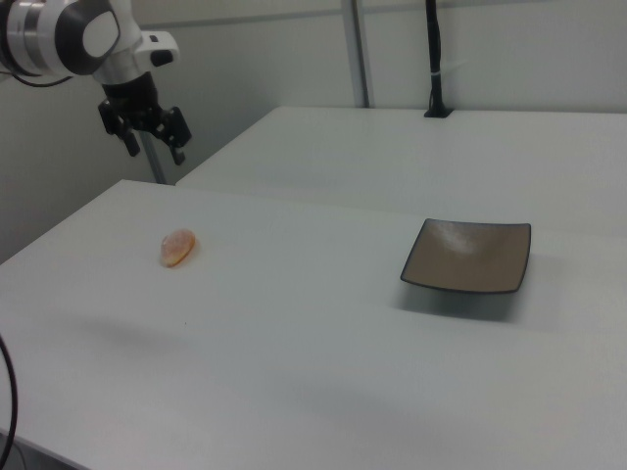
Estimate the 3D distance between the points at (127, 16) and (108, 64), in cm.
7.2
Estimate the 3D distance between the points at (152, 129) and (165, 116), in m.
0.042
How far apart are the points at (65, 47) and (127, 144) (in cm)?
29.3
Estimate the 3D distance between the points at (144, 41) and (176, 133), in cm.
14.5
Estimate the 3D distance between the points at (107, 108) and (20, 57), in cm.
21.9
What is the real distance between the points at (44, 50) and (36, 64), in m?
0.030
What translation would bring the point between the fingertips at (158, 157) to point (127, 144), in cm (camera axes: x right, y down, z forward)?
-4.9, -2.0, -1.1
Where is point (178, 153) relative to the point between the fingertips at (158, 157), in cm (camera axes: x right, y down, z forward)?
4.4, -0.1, -3.9
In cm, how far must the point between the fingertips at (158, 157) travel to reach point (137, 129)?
6.6
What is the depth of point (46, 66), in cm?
75.5
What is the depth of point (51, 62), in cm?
74.7
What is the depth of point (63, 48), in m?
0.732
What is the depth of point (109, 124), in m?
0.993
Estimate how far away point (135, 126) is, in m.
0.973
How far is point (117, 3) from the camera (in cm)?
80.7
